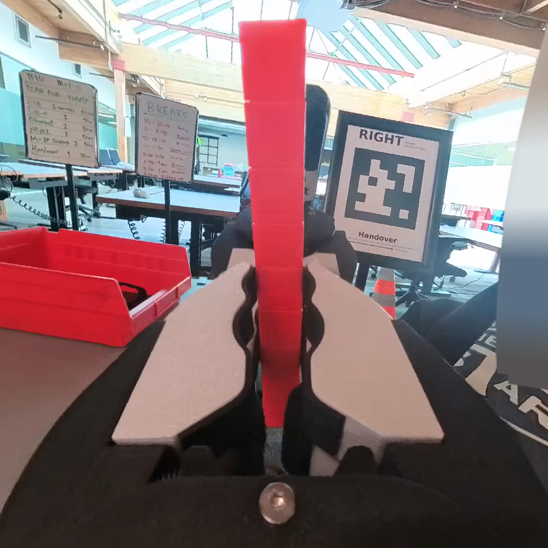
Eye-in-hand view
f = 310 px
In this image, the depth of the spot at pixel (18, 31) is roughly 5.08 meters.
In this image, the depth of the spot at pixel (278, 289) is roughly 0.12 meters.
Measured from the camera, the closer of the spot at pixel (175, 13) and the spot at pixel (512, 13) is the spot at pixel (512, 13).
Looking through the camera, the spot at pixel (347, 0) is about 3.13 meters away.
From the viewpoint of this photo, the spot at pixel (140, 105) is 1.34 meters away.
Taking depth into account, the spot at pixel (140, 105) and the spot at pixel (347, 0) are 2.92 meters apart.
